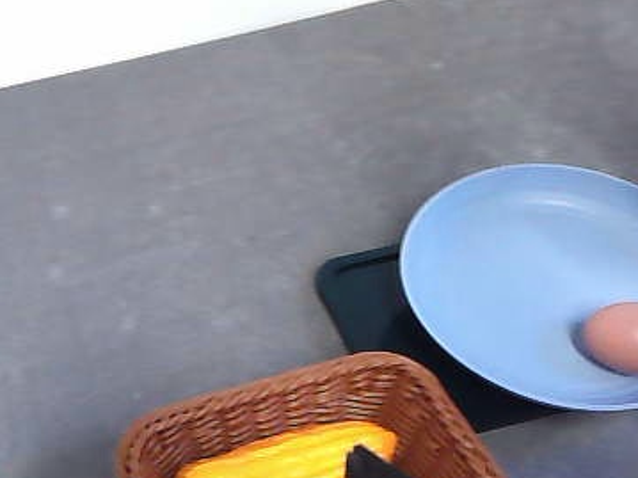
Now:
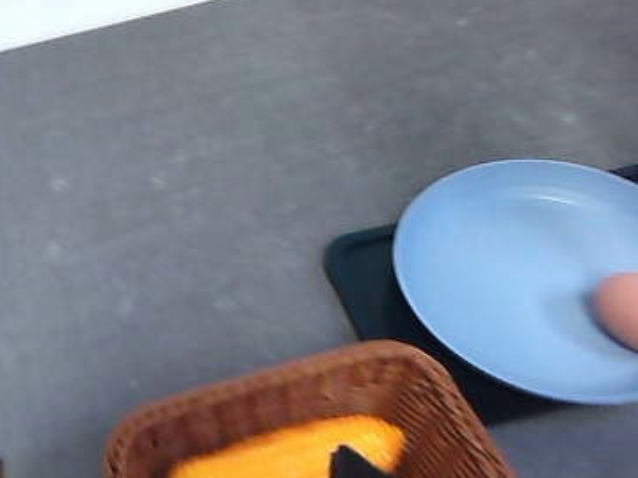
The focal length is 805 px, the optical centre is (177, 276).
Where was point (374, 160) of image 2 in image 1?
[358, 190]
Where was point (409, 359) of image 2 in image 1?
[401, 368]
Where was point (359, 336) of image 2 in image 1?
[350, 350]
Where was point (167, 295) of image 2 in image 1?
[167, 314]
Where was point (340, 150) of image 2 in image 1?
[326, 180]
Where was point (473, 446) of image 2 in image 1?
[463, 446]
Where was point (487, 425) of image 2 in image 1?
[476, 427]
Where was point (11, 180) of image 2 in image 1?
[14, 207]
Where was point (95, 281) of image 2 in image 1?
[97, 301]
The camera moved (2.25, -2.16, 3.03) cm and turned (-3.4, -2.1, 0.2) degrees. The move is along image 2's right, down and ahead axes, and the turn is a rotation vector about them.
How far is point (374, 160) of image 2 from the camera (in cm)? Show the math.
Same point in image 1: (358, 190)
Lens distortion: small
Without the rotation = (358, 190) rotated by (3.4, 2.1, -0.2) degrees = (391, 140)
Shift in y = 140 − 160 = -20 px
Pixels from centre = 140 − 276 = -136 px
Depth = (focal length × move down − pixels from centre × move ahead) / shift = (805 × (-2.16) − (-136) × 3.03) / (-20) = (-1738.8 − (-412.08)) / (-20) = -1326.72 / (-20) = 66.3 cm
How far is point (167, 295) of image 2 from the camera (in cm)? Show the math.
Same point in image 1: (167, 314)
Lens distortion: small
Without the rotation = (167, 314) rotated by (3.4, 2.1, -0.2) degrees = (197, 266)
Shift in x = 197 − 167 = 30 px
Pixels from centre = 197 − 177 = 20 px
Depth = (focal length × move right − pixels from centre × move ahead) / shift = (805 × 2.25 − 20 × 3.03) / 30 = (1811.25 − 60.6) / 30 = 1750.65 / 30 = 58.4 cm
